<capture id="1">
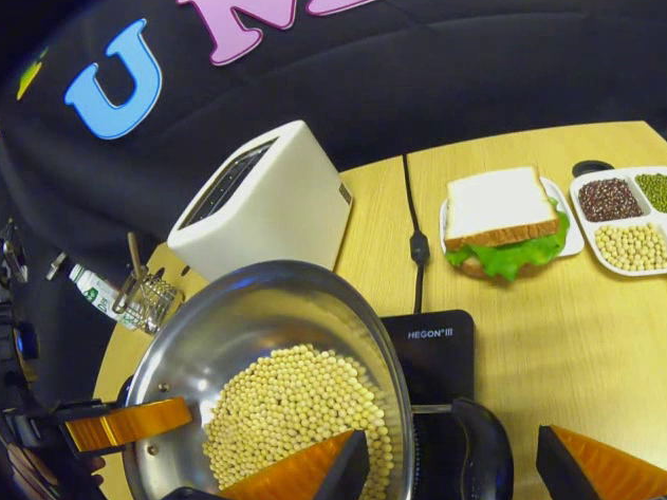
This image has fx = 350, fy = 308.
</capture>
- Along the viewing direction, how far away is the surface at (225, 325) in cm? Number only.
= 28.6
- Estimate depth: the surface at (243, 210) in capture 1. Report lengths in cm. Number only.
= 30.6
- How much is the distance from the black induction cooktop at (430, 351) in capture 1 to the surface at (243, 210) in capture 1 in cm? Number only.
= 21.1
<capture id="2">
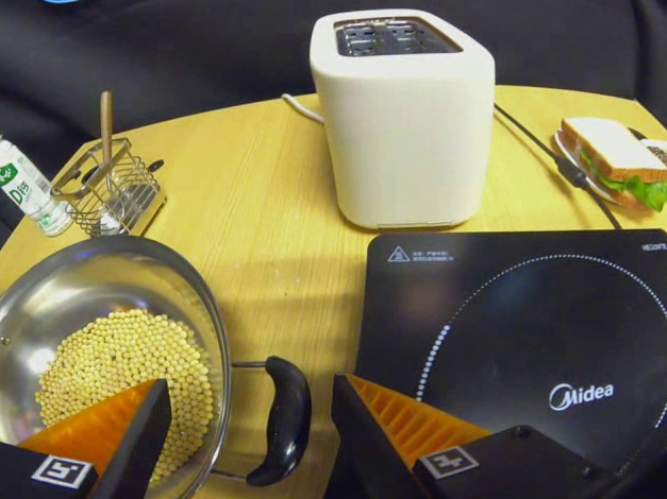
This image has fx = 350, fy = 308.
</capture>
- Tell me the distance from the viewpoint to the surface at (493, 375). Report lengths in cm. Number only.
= 17.1
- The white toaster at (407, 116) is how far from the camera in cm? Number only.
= 20.1
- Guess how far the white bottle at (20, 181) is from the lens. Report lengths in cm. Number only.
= 28.1
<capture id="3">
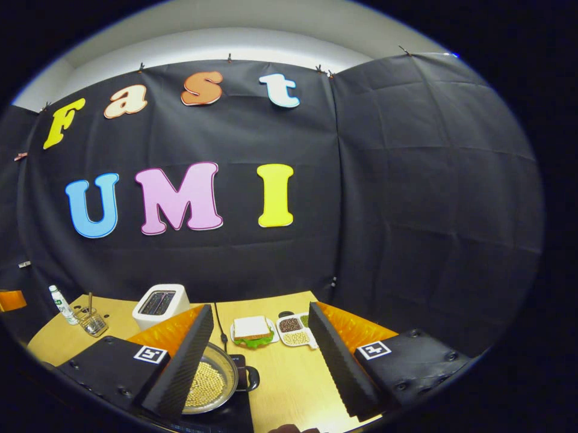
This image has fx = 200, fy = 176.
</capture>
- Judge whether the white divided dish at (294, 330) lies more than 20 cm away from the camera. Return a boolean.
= True
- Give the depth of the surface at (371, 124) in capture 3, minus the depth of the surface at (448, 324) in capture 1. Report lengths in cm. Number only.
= 58.7
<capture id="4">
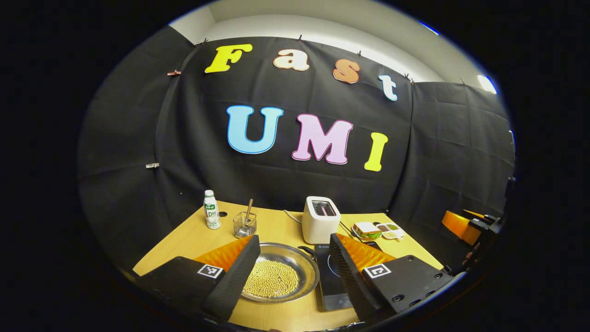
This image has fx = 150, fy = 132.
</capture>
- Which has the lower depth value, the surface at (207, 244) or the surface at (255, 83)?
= surface at (207, 244)
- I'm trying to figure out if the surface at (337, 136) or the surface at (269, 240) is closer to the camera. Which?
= surface at (269, 240)
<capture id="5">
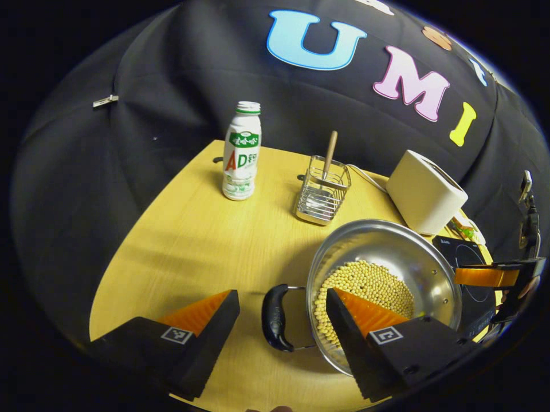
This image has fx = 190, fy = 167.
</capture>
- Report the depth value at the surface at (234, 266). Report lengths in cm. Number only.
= 23.4
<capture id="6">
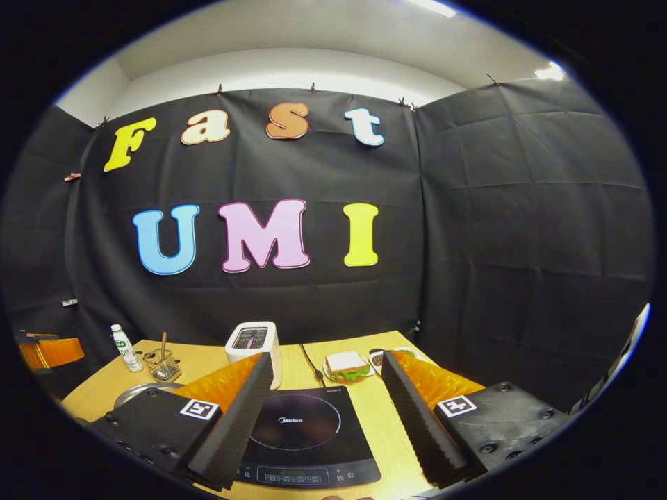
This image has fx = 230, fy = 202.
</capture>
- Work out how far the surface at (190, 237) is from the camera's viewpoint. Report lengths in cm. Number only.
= 80.0
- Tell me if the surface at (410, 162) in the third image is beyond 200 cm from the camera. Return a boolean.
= False
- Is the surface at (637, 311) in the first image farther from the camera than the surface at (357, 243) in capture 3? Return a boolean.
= False
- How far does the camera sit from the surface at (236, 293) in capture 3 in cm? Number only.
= 84.1
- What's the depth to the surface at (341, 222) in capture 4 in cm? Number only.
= 72.2
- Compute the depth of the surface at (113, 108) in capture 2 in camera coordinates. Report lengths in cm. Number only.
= 54.4
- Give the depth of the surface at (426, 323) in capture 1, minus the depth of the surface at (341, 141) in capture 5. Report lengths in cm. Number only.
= -34.5
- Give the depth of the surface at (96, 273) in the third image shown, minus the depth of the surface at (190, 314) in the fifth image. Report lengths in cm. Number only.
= 44.7
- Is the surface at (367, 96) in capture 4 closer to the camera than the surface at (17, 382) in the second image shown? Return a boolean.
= False
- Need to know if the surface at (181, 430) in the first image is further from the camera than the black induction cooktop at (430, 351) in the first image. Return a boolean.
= True
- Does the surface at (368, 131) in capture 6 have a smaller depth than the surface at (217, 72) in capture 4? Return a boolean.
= False
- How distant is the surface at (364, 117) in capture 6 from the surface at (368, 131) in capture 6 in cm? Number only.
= 12.1
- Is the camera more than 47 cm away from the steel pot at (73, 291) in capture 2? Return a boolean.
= False
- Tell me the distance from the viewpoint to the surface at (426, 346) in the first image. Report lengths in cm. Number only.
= 22.4
